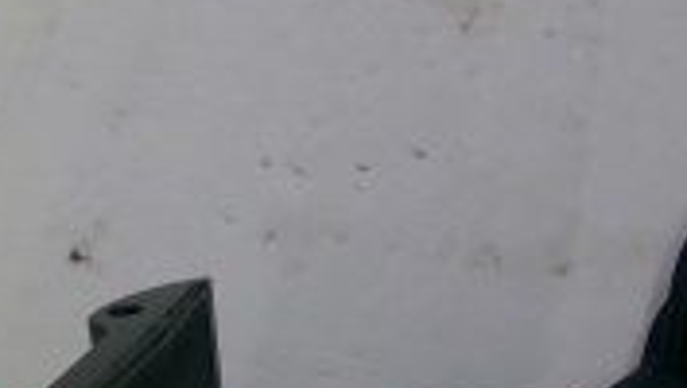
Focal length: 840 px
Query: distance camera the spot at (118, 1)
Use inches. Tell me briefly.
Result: The camera sees the spot at (118, 1) at a depth of 10.1in.
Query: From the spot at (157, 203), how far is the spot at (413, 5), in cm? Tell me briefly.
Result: Measured point to point, the spot at (157, 203) and the spot at (413, 5) are 8.4cm apart.
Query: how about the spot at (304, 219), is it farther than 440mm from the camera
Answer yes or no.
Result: No
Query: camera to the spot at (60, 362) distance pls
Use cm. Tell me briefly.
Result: The z-distance from the camera to the spot at (60, 362) is 20.5cm.
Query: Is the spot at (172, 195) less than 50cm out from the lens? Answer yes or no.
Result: Yes
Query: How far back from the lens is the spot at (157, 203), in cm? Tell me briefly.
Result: The spot at (157, 203) sits 22.0cm from the camera.
